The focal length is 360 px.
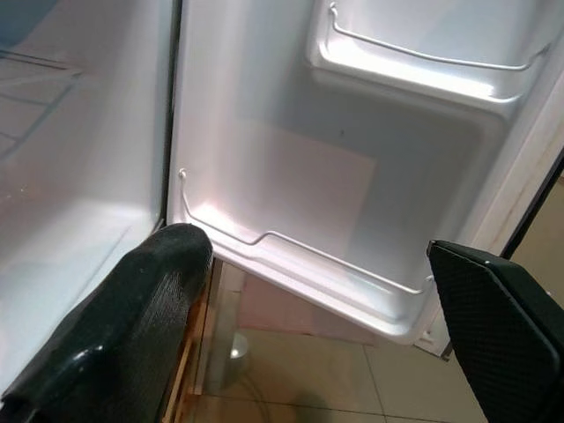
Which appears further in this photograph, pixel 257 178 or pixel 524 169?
pixel 257 178

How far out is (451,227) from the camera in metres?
0.35

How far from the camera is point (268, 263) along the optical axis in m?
0.43

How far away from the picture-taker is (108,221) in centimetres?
48.5

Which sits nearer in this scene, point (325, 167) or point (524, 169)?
point (524, 169)

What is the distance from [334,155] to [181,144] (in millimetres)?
191

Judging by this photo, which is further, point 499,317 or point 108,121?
point 108,121

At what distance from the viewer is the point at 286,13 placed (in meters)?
0.36

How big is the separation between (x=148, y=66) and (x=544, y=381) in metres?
0.46

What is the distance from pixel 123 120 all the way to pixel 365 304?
14.46 inches

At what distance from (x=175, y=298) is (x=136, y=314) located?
0.02 m

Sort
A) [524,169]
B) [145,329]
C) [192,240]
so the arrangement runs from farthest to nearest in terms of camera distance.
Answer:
[524,169] > [192,240] > [145,329]

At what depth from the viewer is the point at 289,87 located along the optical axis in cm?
39.0

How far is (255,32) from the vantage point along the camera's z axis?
1.252ft

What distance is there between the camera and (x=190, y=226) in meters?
0.10

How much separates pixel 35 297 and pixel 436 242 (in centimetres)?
38.8

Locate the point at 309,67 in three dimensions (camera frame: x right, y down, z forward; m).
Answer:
(0.026, -0.148, 0.362)

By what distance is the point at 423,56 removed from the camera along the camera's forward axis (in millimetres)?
306

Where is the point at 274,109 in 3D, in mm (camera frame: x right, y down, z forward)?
(-11, -119, 411)

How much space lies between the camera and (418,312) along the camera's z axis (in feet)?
1.20

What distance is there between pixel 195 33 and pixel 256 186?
0.618 feet

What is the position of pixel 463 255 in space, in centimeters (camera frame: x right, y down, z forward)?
(4.4, 1.0, 8.8)

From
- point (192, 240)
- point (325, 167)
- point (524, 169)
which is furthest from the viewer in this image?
point (325, 167)
